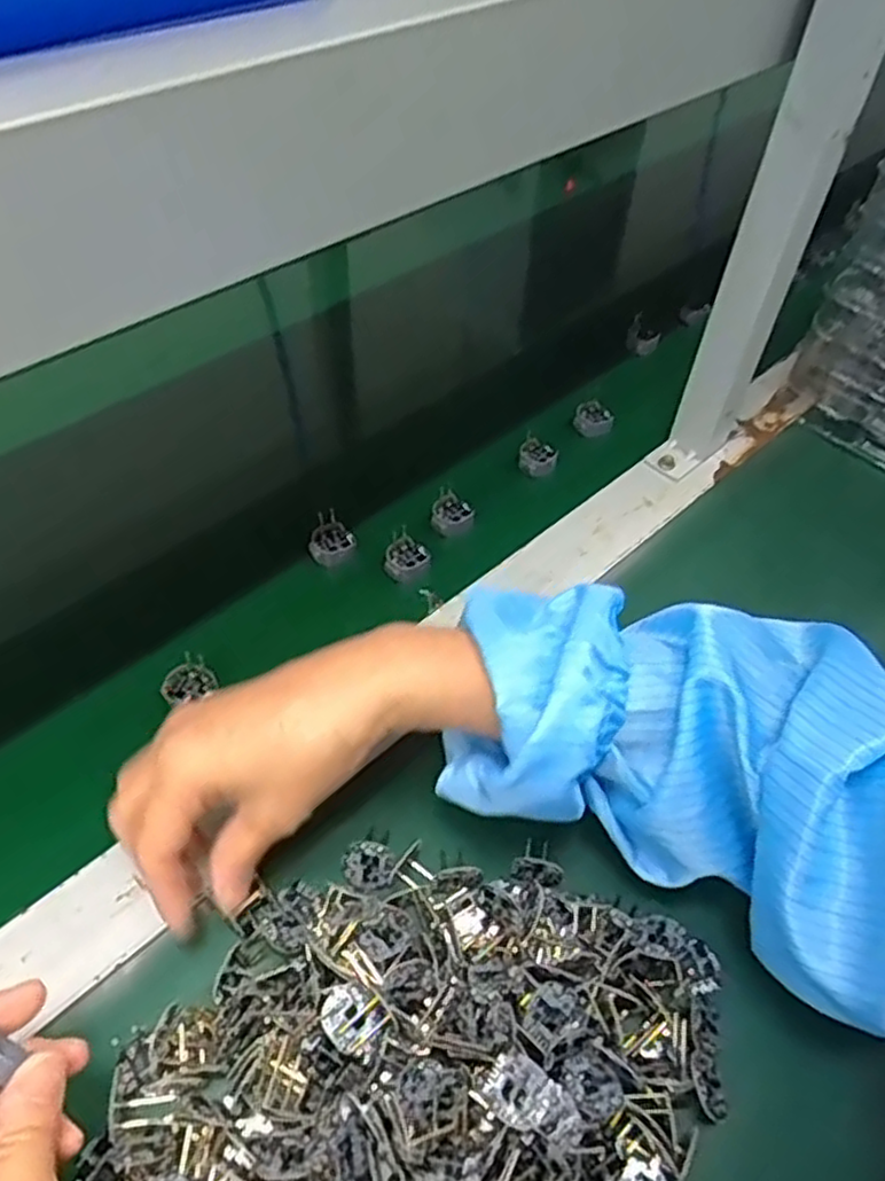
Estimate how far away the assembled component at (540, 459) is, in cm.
57.1
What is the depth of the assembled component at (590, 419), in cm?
60.6
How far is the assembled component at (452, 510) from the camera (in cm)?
53.6
